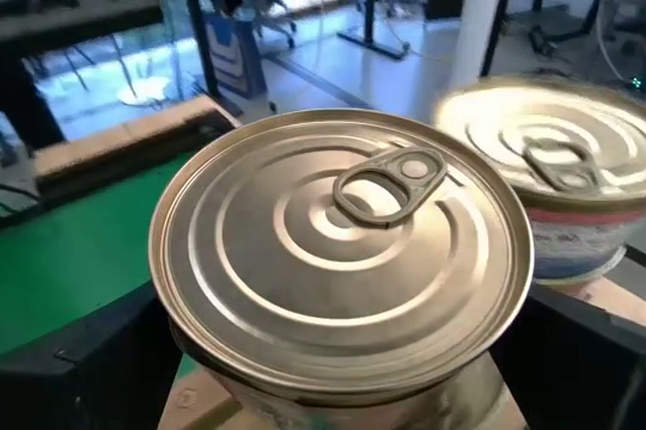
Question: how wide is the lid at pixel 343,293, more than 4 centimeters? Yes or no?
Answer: yes

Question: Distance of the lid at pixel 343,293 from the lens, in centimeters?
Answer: 7.7 centimeters

